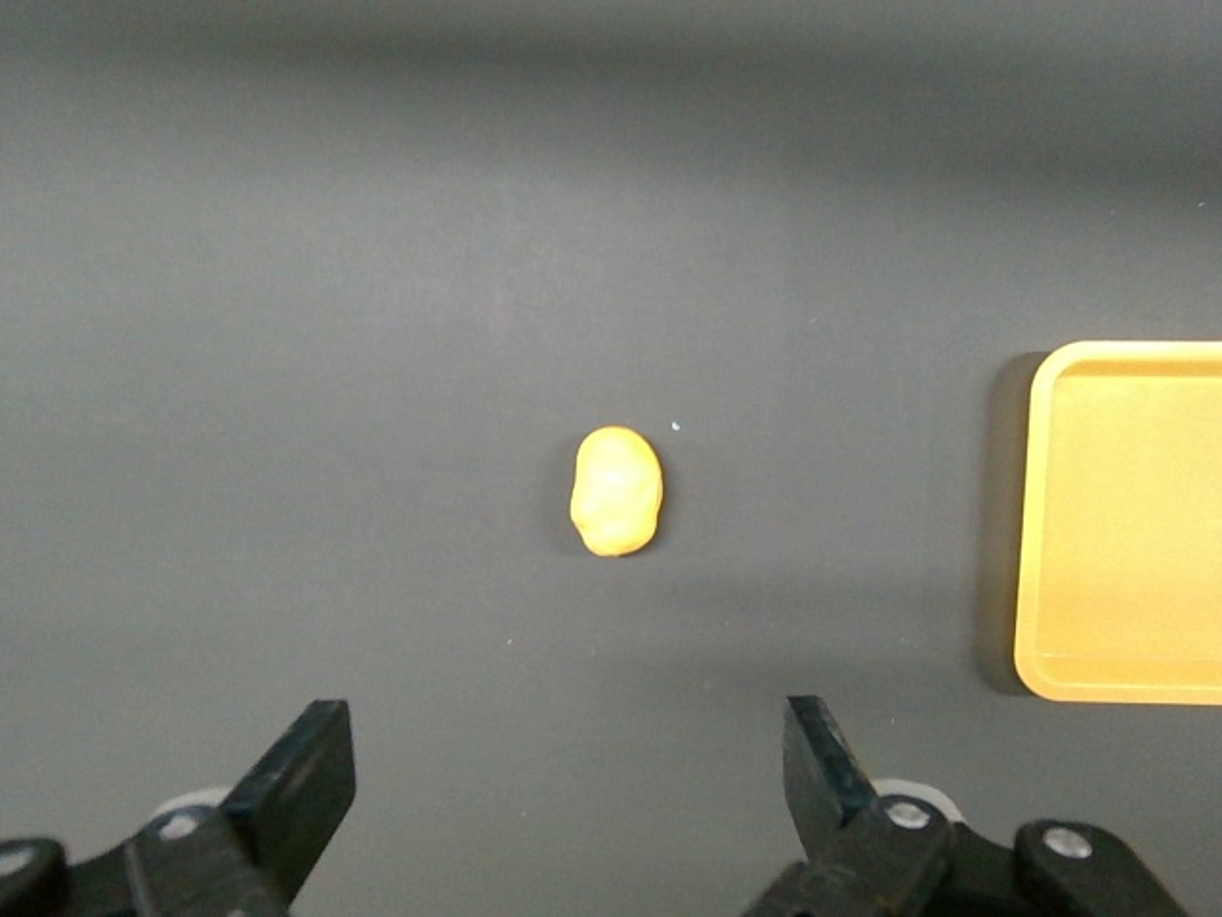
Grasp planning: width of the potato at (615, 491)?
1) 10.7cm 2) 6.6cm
2
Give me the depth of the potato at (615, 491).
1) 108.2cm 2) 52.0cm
2
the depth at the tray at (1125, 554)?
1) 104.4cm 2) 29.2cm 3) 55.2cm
3
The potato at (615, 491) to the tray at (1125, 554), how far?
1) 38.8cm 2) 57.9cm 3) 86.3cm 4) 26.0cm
1
